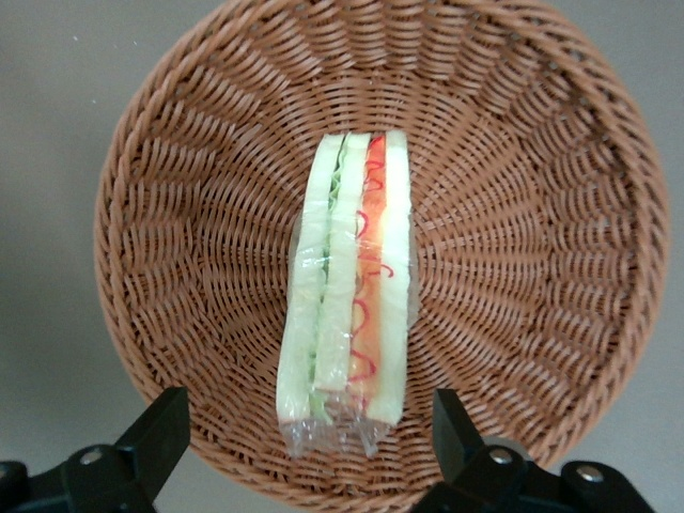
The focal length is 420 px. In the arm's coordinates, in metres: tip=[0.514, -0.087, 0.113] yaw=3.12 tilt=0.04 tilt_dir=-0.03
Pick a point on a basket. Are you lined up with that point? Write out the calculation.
Basket: pixel (512, 214)
Where the gripper would land: (314, 394)
Offset right in the picture: about 0.108 m
Offset up in the picture: about 0.064 m
Picture right, in the arm's axes = (cos(yaw), sin(yaw)) = (cos(3.12), sin(3.12)) = (-1.000, 0.022)
Picture up, in the arm's axes = (-sin(yaw), cos(yaw)) = (-0.022, -1.000)
Move = offset right * picture right + offset up * picture up = 0.108 * (-1.000, 0.022) + 0.064 * (-0.022, -1.000) = (-0.109, -0.062) m
New position = tip + move = (0.514, -0.087) + (-0.109, -0.062) = (0.405, -0.149) m
Length of the move = sqrt((-0.109)^2 + (-0.062)^2) = 0.125 m
Lined up (within 0.02 m)? 0.125 >= 0.02, so no
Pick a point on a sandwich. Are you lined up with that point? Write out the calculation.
Sandwich: pixel (347, 283)
Where the gripper would land: (314, 394)
Offset right in the picture: about 0.013 m
Offset up in the picture: about 0.041 m
Picture right, in the arm's axes = (cos(yaw), sin(yaw)) = (cos(3.12), sin(3.12)) = (-1.000, 0.022)
Picture up, in the arm's axes = (-sin(yaw), cos(yaw)) = (-0.022, -1.000)
Move = offset right * picture right + offset up * picture up = 0.013 * (-1.000, 0.022) + 0.041 * (-0.022, -1.000) = (-0.014, -0.041) m
New position = tip + move = (0.514, -0.087) + (-0.014, -0.041) = (0.500, -0.128) m
Length of the move = sqrt((-0.014)^2 + (-0.041)^2) = 0.043 m
Lined up (within 0.02 m)? 0.043 >= 0.02, so no
